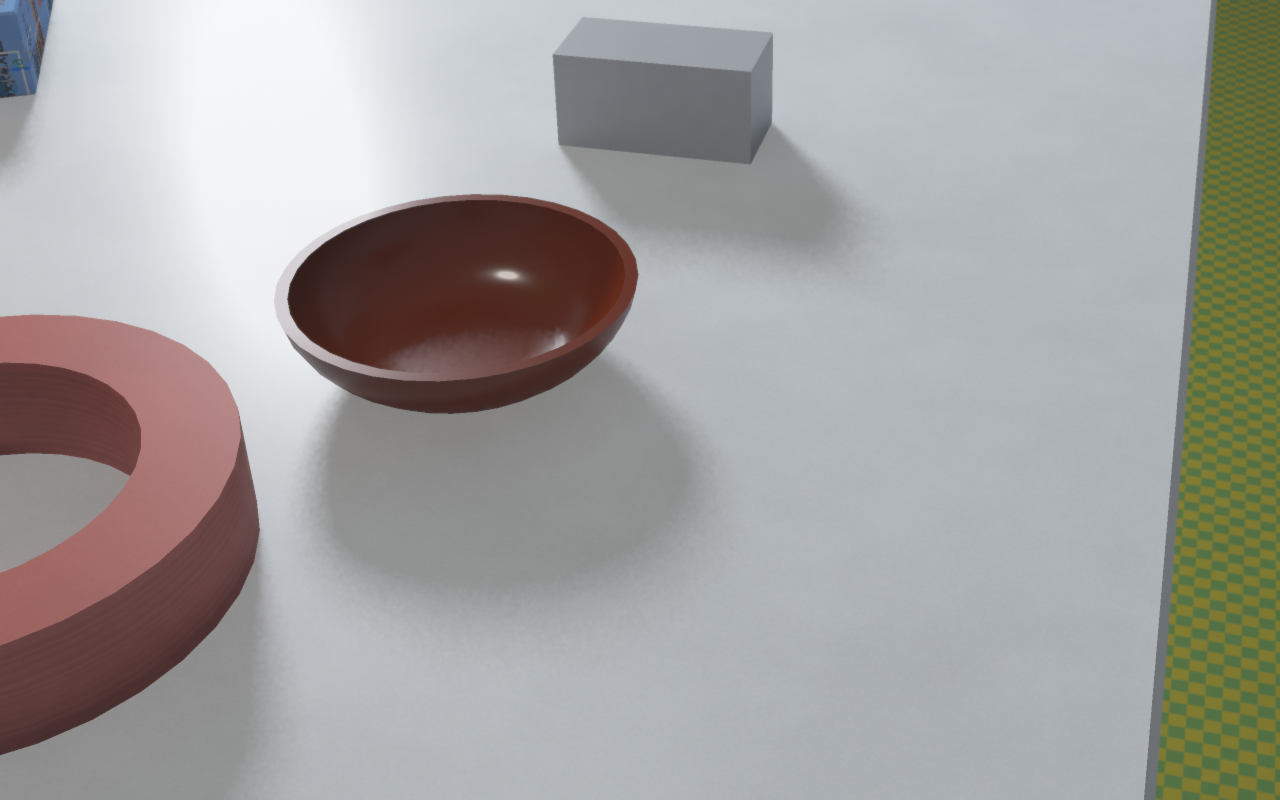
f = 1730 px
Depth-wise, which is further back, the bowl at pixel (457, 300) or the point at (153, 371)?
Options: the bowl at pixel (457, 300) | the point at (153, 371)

the bowl at pixel (457, 300)

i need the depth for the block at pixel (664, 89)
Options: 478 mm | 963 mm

478 mm

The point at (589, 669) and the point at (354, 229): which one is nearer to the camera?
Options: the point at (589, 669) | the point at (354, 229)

the point at (589, 669)

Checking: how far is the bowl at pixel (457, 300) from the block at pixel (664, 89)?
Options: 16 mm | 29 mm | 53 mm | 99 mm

99 mm

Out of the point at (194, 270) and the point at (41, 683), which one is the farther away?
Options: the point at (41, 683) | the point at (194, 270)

the point at (194, 270)

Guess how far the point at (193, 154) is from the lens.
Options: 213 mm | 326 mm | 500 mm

500 mm

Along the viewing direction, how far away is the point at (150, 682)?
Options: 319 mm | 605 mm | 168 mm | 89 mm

319 mm

